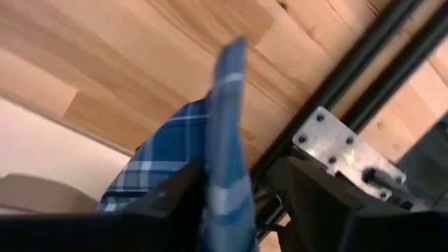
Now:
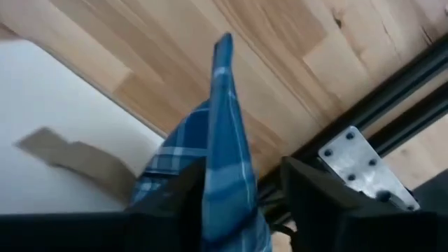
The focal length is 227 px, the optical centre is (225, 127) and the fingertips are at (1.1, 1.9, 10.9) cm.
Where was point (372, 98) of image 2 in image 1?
[335, 75]
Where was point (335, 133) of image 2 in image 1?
[305, 117]
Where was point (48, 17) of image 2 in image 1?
out of view
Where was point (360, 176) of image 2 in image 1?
[340, 157]
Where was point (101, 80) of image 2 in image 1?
[48, 105]
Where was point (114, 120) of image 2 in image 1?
[66, 144]
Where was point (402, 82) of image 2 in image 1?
[359, 54]
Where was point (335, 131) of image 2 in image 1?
[304, 116]
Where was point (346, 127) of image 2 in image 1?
[314, 109]
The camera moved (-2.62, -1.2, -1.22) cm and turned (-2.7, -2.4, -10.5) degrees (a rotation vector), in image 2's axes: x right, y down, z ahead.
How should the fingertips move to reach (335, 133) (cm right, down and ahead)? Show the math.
Match in image 1: (305, 117)
Lens distortion: small
With the camera's turn undone = (305, 117) rotated by (2.7, 2.4, 10.5) degrees = (317, 122)
Disparity in x = 317 − 335 = -18 px
Pixels from centre = 317 − 225 = 92 px
Depth = (focal length × move right − pixels from centre × move ahead) ÷ disparity = (227 × (-2.62) − 92 × (-1.22)) ÷ (-18) = (-594.74 − (-112.24)) ÷ (-18) = -482.5 ÷ (-18) = 26.8 cm
Right of the camera = (x − centre x) × depth ÷ focal length = (335 − 225) × 26.8 ÷ 227 = 13.0 cm
Down from the camera = (y − centre y) × depth ÷ focal length = (133 − 127) × 26.8 ÷ 227 = 0.7 cm
Offset = (right, down, depth) − fingertips = (13.0, 0.7, 26.8) − (1.1, 1.9, 10.9) = (11.9, -1.2, 15.9) cm
Between the fingers? no
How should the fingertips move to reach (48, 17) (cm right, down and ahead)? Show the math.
Match in image 1: out of view, so can't triangulate
Estimated depth ≈ 20.6 cm
Right of the camera ≈ -16.3 cm
Down from the camera ≈ -10.0 cm
Offset = (right, down, depth) − fingertips = (-16.3, -10.0, 20.6) − (1.1, 1.9, 10.9) = (-17.4, -11.9, 9.7) cm
Between the fingers? no
